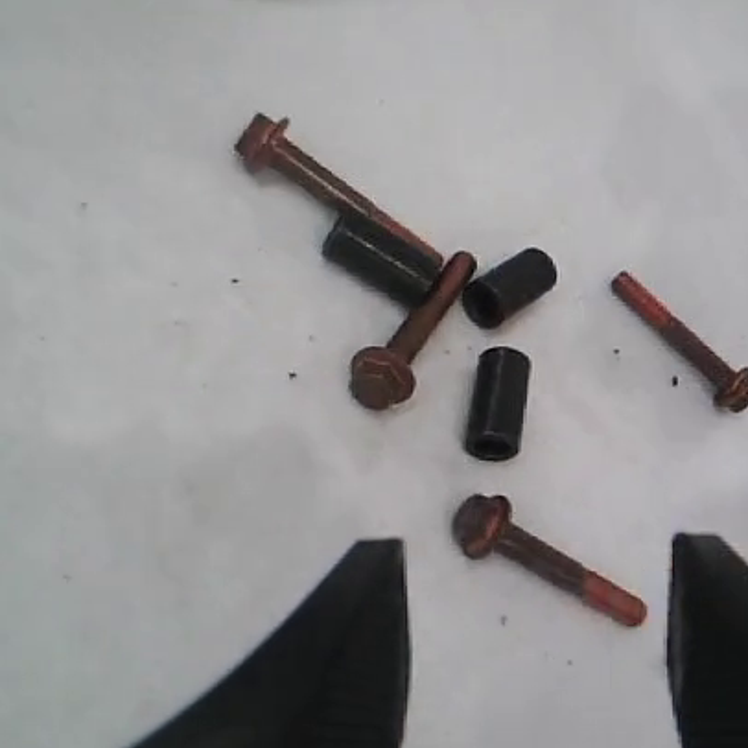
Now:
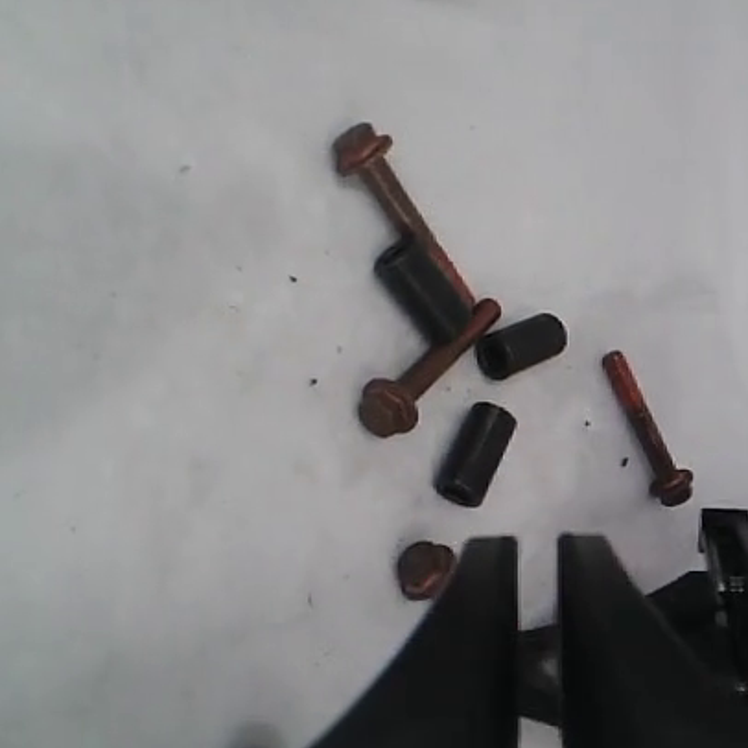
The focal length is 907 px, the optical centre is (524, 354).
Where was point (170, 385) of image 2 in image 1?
[133, 412]
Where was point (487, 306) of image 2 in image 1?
[459, 258]
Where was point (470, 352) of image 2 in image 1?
[457, 307]
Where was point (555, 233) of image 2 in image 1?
[509, 177]
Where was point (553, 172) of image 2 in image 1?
[486, 121]
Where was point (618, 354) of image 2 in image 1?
[624, 275]
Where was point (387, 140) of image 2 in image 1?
[284, 121]
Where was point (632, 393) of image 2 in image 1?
[655, 309]
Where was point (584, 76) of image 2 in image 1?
[486, 27]
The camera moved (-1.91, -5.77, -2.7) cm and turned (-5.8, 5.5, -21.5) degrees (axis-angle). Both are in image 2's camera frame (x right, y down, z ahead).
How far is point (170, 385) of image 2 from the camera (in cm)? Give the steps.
Match in image 1: (133, 412)
Lens distortion: small
Without the rotation = (133, 412) rotated by (5.8, -5.5, 21.5) degrees = (48, 150)
Disparity in y = 150 - 385 = -235 px
Pixels from centre = 150 - 354 = -204 px
Depth = (focal length × move down - pixels from centre × move ahead) / disparity = (907 × (-5.77) - (-204) × (-2.7)) / (-235) = (-5233.39 - 550.8) / (-235) = -5784.19 / (-235) = 24.6 cm
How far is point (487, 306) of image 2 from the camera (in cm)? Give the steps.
Match in image 1: (459, 258)
Lens distortion: small
Without the rotation = (459, 258) rotated by (5.8, -5.5, 21.5) degrees = (429, 130)
Disparity in y = 130 - 306 = -176 px
Pixels from centre = 130 - 354 = -224 px
Depth = (focal length × move down - pixels from centre × move ahead) / disparity = (907 × (-5.77) - (-224) × (-2.7)) / (-176) = (-5233.39 - 604.8) / (-176) = -5838.19 / (-176) = 33.2 cm
